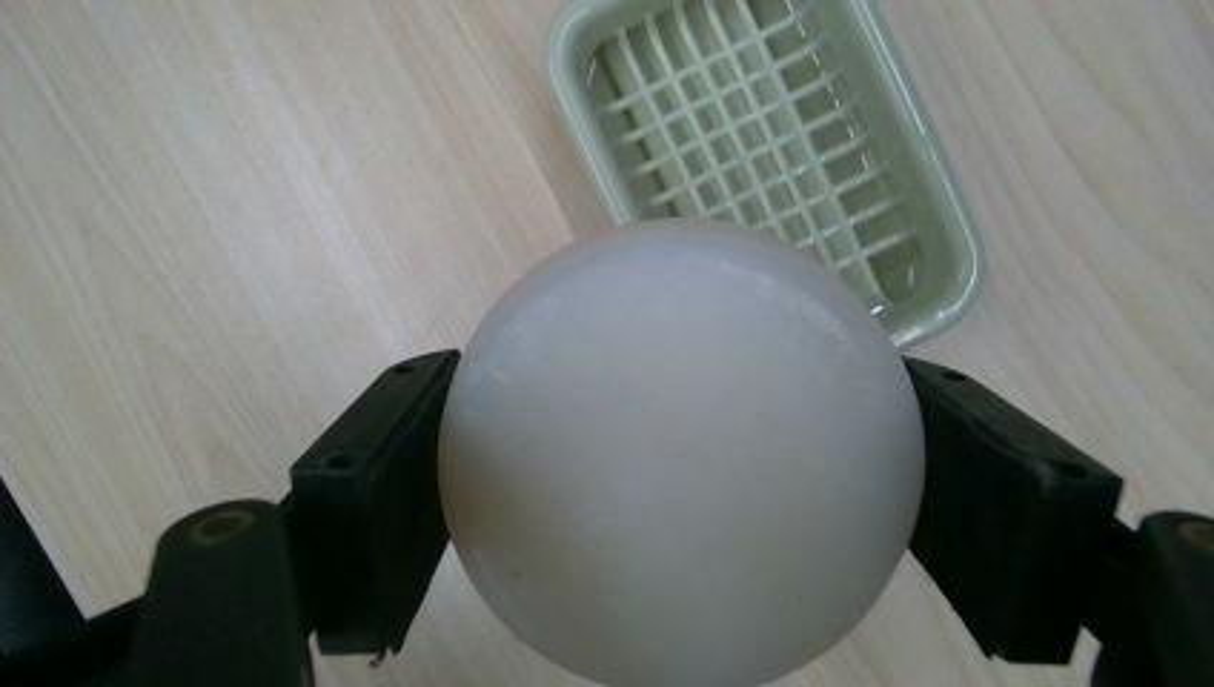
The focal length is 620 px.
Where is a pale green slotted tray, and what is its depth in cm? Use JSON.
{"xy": [743, 113], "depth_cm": 18.2}
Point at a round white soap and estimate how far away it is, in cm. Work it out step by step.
Pixel: (680, 447)
Endpoints: (442, 453), (920, 453)
Size in pixels = 920 − 442 = 478 px
Real size ≈ 6.2 cm
Depth = focal length × real size ÷ size in pixels = 620 × 6.2 ÷ 478 = 8.0 cm
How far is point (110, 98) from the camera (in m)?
0.201
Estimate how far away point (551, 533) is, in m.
0.078
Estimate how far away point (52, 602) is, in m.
0.212
